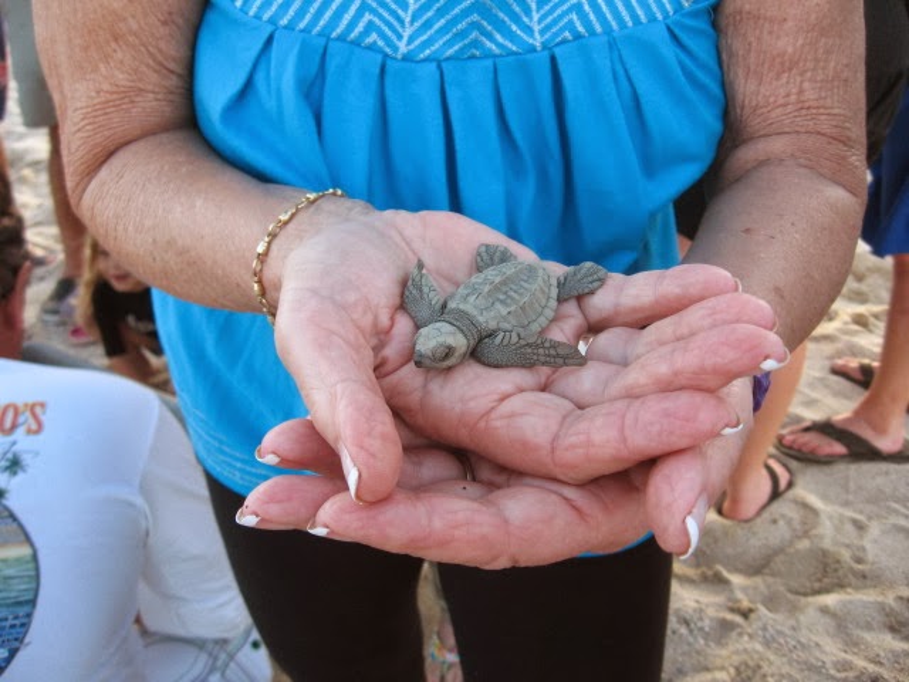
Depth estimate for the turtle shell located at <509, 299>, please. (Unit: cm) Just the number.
41.8

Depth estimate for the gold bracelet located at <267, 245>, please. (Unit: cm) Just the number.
38.2

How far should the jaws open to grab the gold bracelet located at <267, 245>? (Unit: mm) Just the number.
3

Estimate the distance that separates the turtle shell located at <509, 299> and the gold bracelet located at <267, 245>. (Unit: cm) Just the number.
9.1

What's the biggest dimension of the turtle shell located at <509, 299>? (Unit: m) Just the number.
0.039

